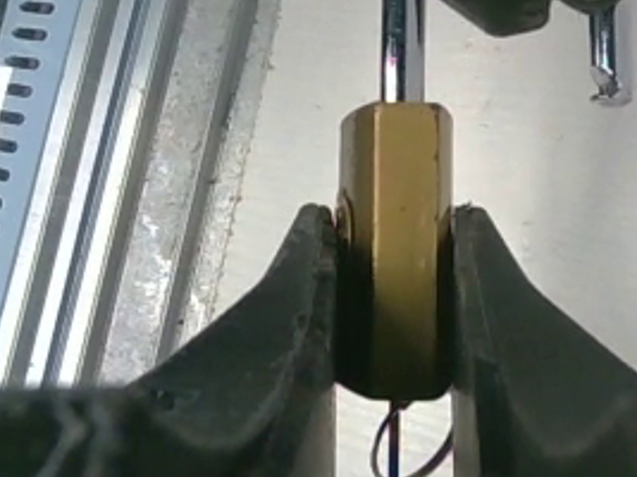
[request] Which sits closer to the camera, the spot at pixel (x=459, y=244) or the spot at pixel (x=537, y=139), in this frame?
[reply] The spot at pixel (x=459, y=244)
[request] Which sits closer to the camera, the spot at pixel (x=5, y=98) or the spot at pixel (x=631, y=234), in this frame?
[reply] The spot at pixel (x=631, y=234)
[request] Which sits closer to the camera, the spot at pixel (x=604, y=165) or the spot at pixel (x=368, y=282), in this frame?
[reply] The spot at pixel (x=368, y=282)
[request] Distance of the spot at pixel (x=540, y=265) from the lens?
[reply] Approximately 26.3 cm
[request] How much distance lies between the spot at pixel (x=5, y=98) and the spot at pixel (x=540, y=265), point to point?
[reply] Approximately 22.2 cm
